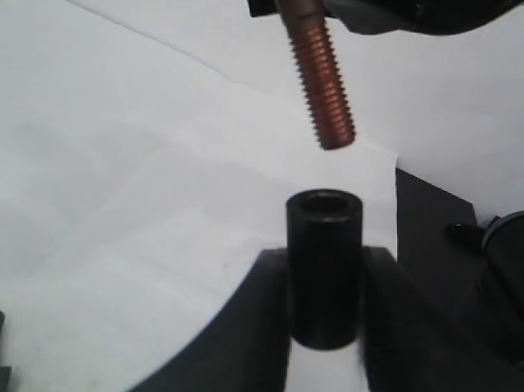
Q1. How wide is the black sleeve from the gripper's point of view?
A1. 1.6 cm

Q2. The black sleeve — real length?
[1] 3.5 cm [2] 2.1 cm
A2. 1

